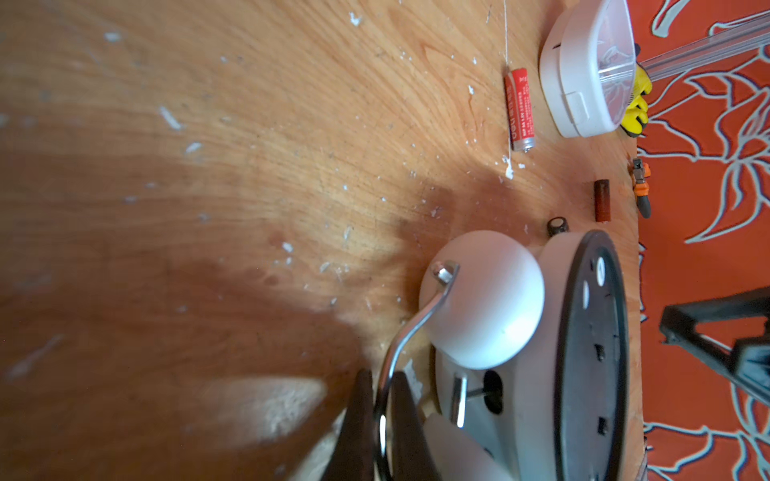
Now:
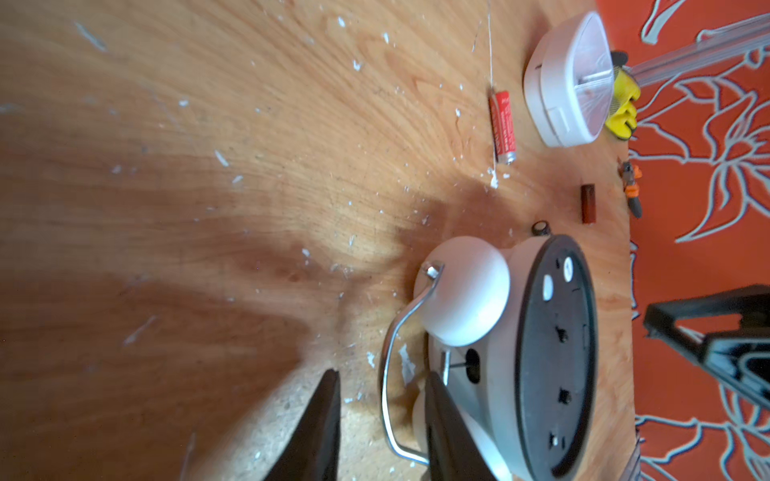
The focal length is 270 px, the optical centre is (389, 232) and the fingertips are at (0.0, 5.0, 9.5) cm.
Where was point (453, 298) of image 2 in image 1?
[473, 308]
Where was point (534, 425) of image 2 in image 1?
[577, 473]
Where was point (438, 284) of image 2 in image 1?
[452, 290]
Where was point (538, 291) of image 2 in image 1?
[579, 299]
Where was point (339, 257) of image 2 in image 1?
[330, 254]
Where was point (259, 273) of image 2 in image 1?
[223, 274]
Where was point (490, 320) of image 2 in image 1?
[521, 337]
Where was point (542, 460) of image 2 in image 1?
out of view
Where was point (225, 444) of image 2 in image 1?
out of view
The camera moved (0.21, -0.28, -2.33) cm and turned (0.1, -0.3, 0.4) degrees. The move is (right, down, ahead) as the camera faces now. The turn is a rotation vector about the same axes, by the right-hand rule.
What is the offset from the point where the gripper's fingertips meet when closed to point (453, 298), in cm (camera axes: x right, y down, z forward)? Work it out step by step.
In image 1: (473, 308)
Lens distortion: small
Corrected for the turn = (473, 308) rotated by (-0.1, 0.3, -0.4) degrees = (475, 308)
Shift in x = 475 - 453 = 22 px
Pixels from centre = 475 - 389 = 86 px
Depth = (focal length * move right - pixels from centre * move ahead) / shift = (270 * 0.21 - 86 * (-2.33)) / 22 = (56.7 - (-200.38)) / 22 = 257.08 / 22 = 11.7 cm
Right of the camera: about 2.8 cm
Down from the camera: about 2.7 cm
Offset = (right, down, depth) - fingertips = (2.8, 2.7, 11.7) - (0.0, 5.0, 9.5) = (2.8, -2.3, 2.2) cm
Between the fingers? no
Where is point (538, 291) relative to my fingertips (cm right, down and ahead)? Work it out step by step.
In image 1: (579, 299)
Lens distortion: small
Corrected for the turn = (579, 299) rotated by (-0.1, 0.3, -0.4) degrees = (582, 298)
Shift in x = 582 - 538 = 44 px
Pixels from centre = 582 - 389 = 193 px
Depth = (focal length * move right - pixels from centre * move ahead) / shift = (270 * 0.21 - 193 * (-2.33)) / 44 = (56.7 - (-449.69)) / 44 = 506.39 / 44 = 11.5 cm
Right of the camera: about 6.3 cm
Down from the camera: about 2.3 cm
Offset = (right, down, depth) - fingertips = (6.3, 2.3, 11.5) - (0.0, 5.0, 9.5) = (6.3, -2.7, 2.0) cm
Between the fingers? no
